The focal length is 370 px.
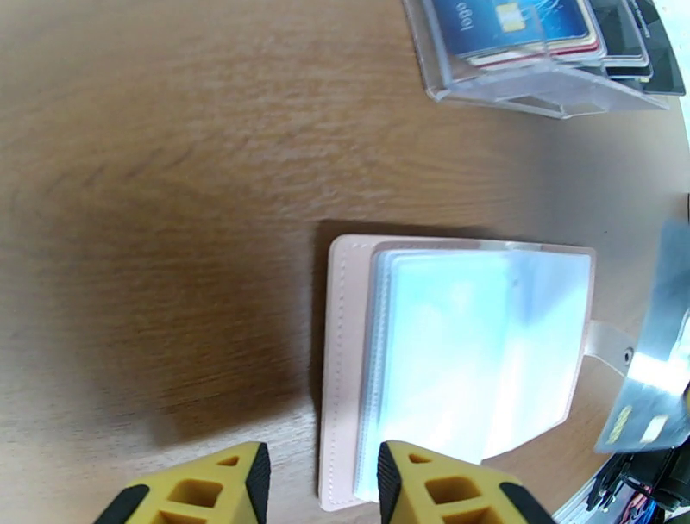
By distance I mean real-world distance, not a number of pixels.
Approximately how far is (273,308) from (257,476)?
49mm

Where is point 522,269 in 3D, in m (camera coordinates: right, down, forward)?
(0.079, -0.001, 0.134)

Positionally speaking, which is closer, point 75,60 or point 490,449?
point 75,60

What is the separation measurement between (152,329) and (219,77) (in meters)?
0.075

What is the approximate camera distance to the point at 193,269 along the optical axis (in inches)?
3.79

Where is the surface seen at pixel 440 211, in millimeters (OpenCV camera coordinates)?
(38, -21, 122)

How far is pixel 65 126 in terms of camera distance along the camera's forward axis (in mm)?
76

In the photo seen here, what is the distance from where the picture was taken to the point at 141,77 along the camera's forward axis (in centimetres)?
8.2

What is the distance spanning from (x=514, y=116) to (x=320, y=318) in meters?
0.116

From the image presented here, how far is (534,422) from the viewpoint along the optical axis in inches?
6.32

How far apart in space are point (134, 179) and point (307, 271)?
5.7 cm

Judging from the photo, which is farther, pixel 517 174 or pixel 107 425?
pixel 517 174

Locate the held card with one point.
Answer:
(655, 362)

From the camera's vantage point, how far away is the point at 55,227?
8.0cm

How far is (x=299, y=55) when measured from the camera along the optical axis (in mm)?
97

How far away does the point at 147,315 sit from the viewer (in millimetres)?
93

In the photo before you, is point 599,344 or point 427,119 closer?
point 427,119

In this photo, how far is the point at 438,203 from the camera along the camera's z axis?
4.77 inches
